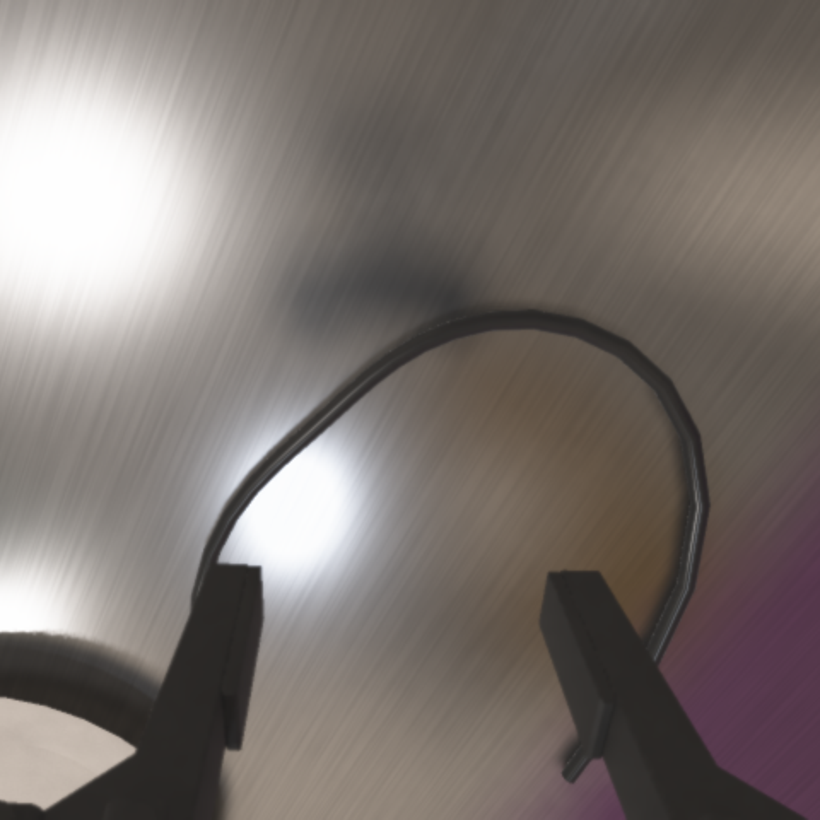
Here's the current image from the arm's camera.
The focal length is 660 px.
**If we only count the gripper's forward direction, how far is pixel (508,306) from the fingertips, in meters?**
approx. 0.090 meters

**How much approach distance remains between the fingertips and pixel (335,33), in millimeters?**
approx. 94 millimeters

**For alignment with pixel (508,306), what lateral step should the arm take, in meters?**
right by 0.034 meters

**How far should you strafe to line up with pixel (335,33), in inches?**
left by 0.5 inches

